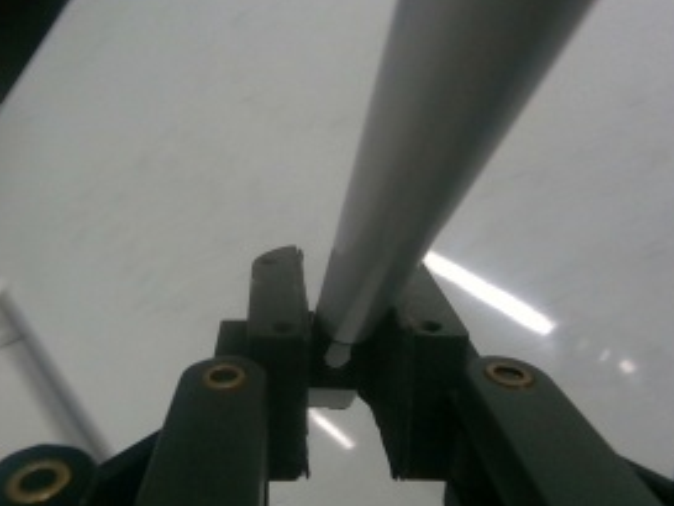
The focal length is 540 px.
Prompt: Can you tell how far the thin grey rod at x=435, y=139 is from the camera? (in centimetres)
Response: ~4.5 centimetres

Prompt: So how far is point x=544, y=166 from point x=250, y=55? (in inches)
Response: ~5.3 inches

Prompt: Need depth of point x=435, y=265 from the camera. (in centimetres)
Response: ~16.5 centimetres

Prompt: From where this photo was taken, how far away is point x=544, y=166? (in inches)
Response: ~6.3 inches

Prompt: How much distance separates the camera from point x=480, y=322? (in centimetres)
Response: ~15.3 centimetres

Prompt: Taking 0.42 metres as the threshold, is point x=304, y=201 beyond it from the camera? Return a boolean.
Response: false

